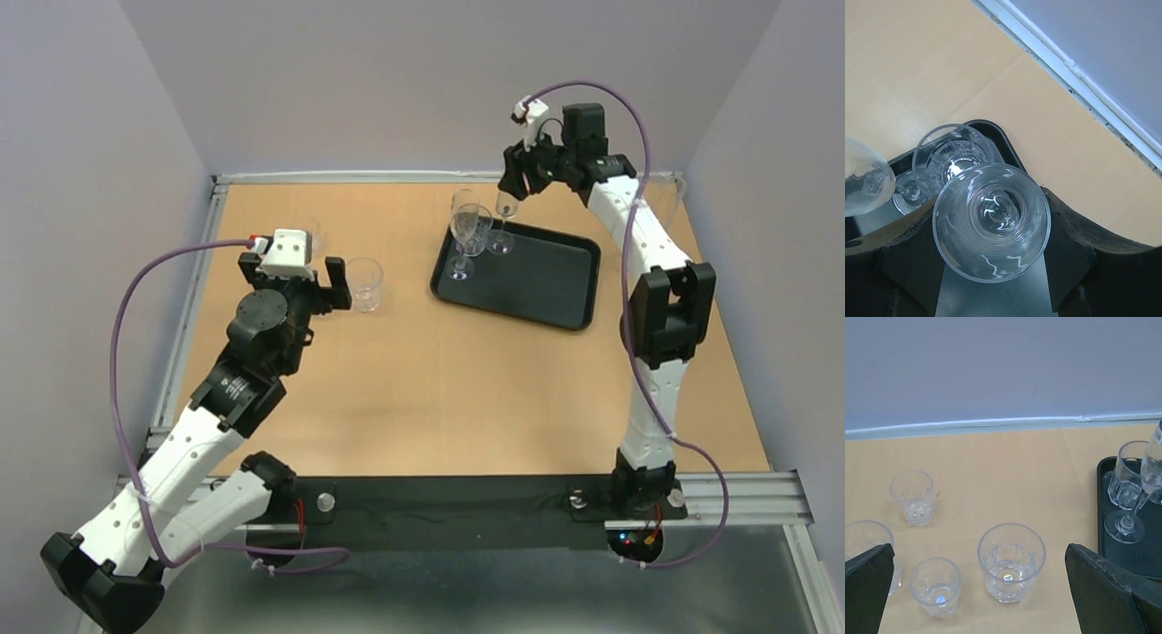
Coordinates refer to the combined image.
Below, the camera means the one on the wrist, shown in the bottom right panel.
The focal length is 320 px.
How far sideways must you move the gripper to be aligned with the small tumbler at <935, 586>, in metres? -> Around 0.072 metres to the left.
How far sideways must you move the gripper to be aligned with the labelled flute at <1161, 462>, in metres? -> Around 0.210 metres to the right.
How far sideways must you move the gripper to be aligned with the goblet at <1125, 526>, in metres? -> Around 0.220 metres to the right.
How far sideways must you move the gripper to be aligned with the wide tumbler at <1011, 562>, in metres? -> Around 0.036 metres to the right.
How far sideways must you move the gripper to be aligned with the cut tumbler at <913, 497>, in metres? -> Around 0.118 metres to the left.
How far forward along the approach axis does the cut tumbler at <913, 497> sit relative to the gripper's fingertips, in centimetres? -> 25.6 centimetres from the fingertips.
